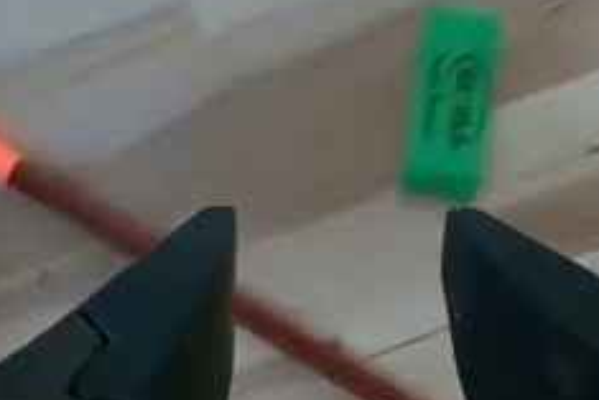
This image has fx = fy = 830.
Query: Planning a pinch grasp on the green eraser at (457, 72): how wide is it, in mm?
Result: 19 mm
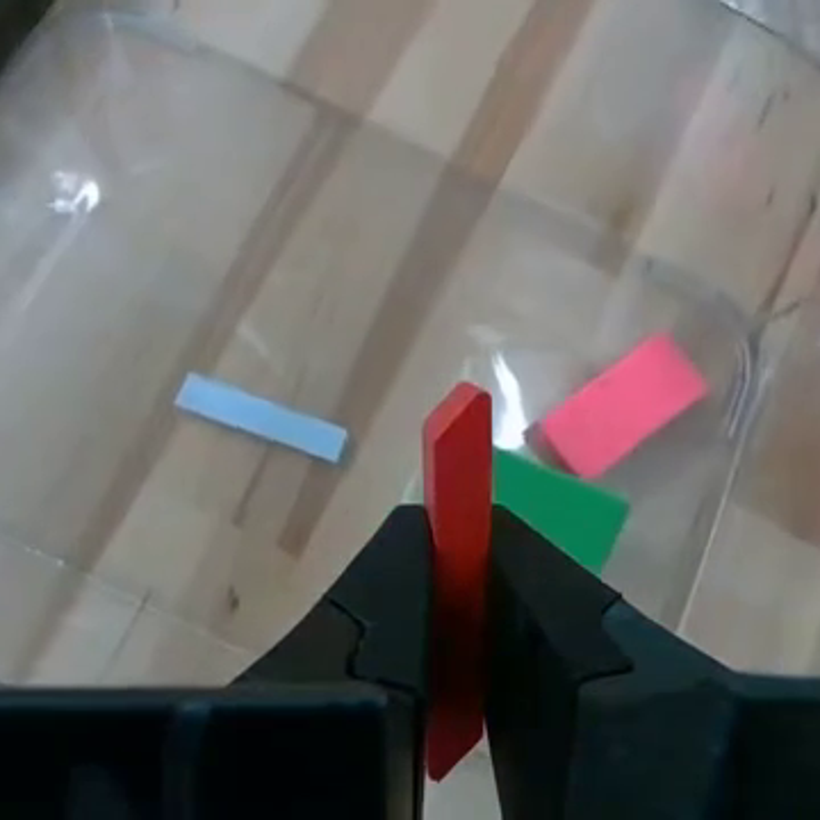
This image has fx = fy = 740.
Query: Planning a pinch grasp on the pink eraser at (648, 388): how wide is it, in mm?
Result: 20 mm
